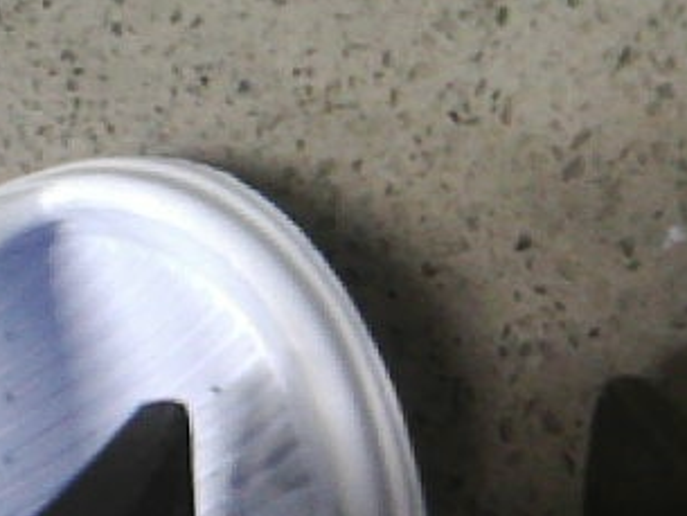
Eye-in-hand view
The nearer to the camera, of the point at column 516, row 233 and the point at column 32, row 104, is the point at column 516, row 233.
In the comparison between the point at column 566, row 460 and the point at column 284, row 37, the closer to the camera is the point at column 566, row 460.
Measured from the camera, the point at column 278, row 131 is 17.0 cm away.
The depth at the point at column 145, row 307 is 15.1 cm.
